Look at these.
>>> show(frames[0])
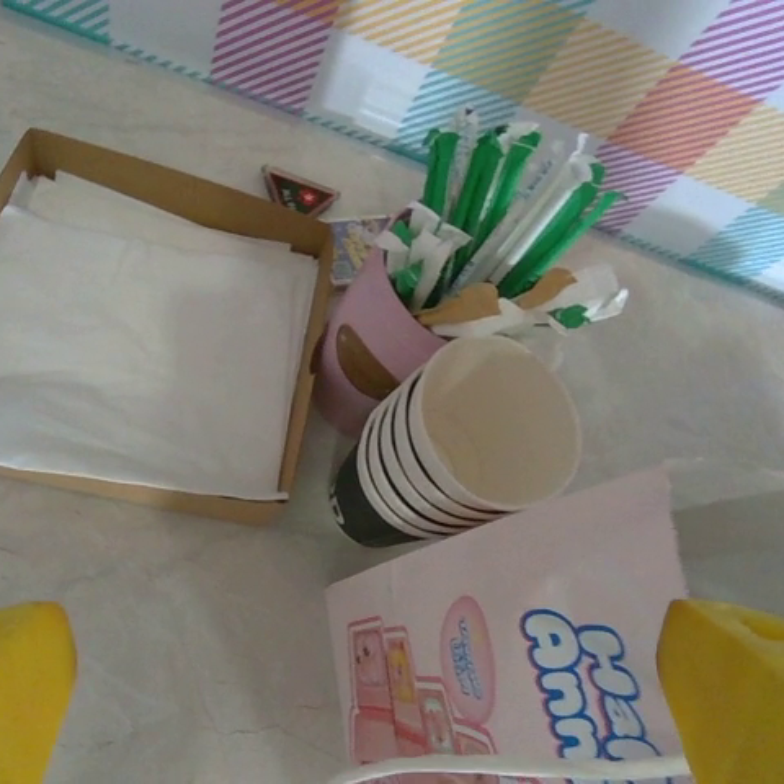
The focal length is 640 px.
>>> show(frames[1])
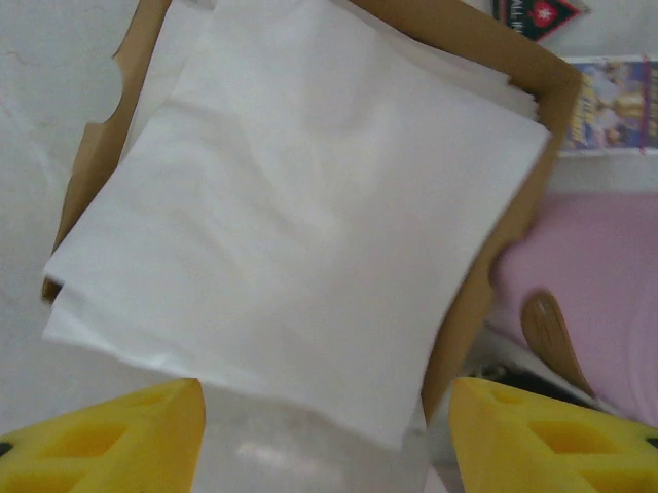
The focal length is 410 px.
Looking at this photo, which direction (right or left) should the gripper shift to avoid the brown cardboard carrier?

left

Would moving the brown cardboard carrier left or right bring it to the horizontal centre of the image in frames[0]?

right

